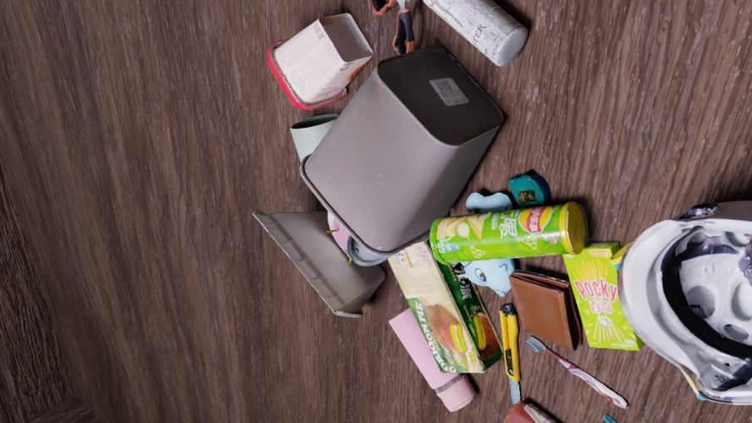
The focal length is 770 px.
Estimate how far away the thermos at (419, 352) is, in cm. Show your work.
Opposite edges: (399, 314), (466, 406)
Real size across the view: about 20.3 cm
Size in pixels = sqrt((466 - 399)^2 + (406 - 314)^2) = 114 px
Depth = focal length * real size / size in pixels = 770 * 20.3 / 114 = 137.1 cm
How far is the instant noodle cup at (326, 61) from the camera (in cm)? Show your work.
Opposite edges: (280, 86), (366, 39)
Real size across the view: about 15.0 cm
Size in pixels = sqrt((366 - 280)^2 + (86 - 39)^2) = 98 px
Depth = focal length * real size / size in pixels = 770 * 15.0 / 98 = 117.9 cm
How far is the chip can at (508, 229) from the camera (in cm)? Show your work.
Opposite edges: (429, 239), (587, 227)
Real size across the view: about 22.0 cm
Size in pixels = sqrt((587 - 429)^2 + (239 - 227)^2) = 158 px
Depth = focal length * real size / size in pixels = 770 * 22.0 / 158 = 107.2 cm
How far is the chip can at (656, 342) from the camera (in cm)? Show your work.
Opposite edges: (627, 244), (698, 399)
Real size across the view: about 21.4 cm
Size in pixels = sqrt((698 - 627)^2 + (399 - 244)^2) = 170 px
Depth = focal length * real size / size in pixels = 770 * 21.4 / 170 = 96.9 cm
